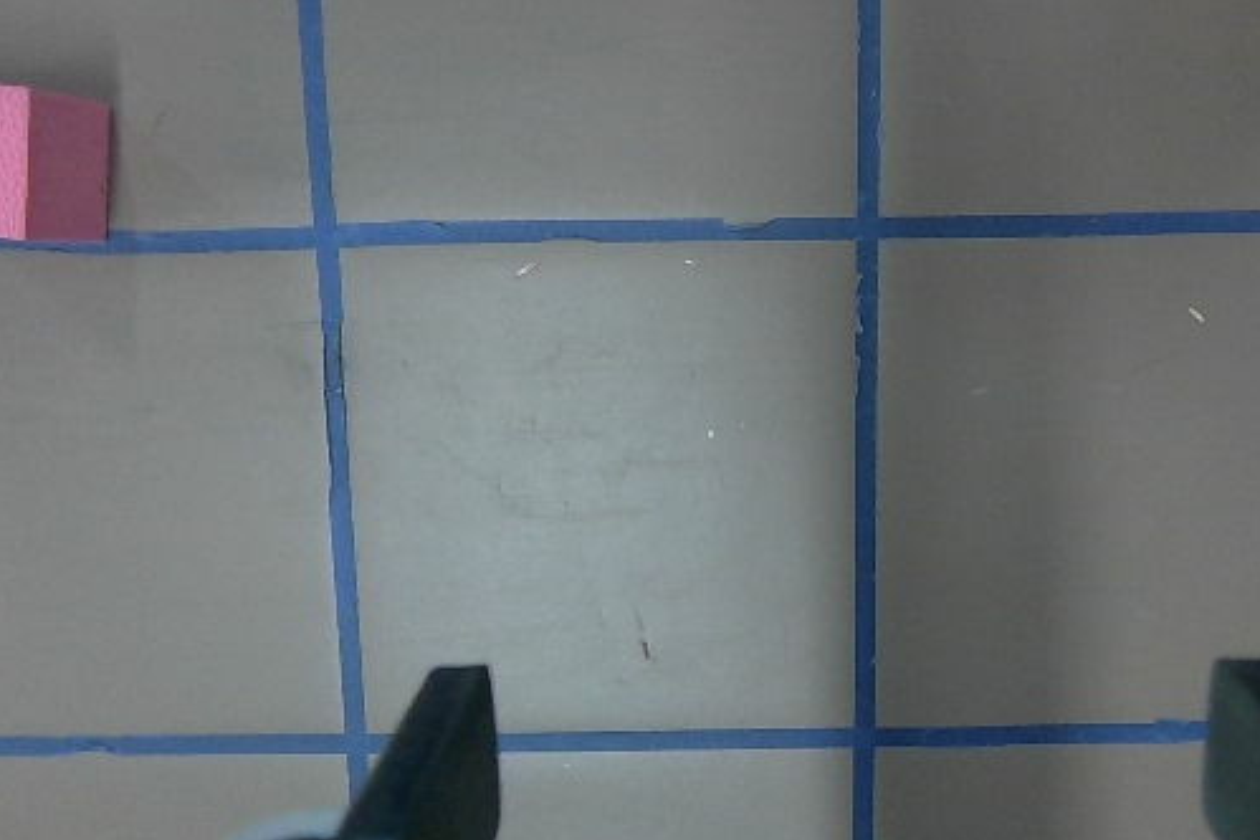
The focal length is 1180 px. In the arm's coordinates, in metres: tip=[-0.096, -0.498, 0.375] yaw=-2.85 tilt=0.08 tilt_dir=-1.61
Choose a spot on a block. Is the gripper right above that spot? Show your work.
Block: at (21, 153)
Where the gripper would land: (788, 374)
Error right in the image ≈ -0.298 m
Error up in the image ≈ 0.098 m
Image right, in the arm's axes = (cos(yaw), sin(yaw)) = (cos(-2.85), sin(-2.85)) = (-0.958, -0.287)
Image up, in the arm's axes = (-sin(yaw), cos(yaw)) = (0.287, -0.958)
Move = error right × image right + error up × image up = -0.298 × (-0.958, -0.287) + 0.098 × (0.287, -0.958) = (0.314, -0.008) m
New position = tip + move = (-0.096, -0.498) + (0.314, -0.008) = (0.218, -0.506) m
Length of the move = √(0.314² + (-0.008)²) = 0.314 m
Lined up (within 0.02 m)? 0.314 ≥ 0.02, so no
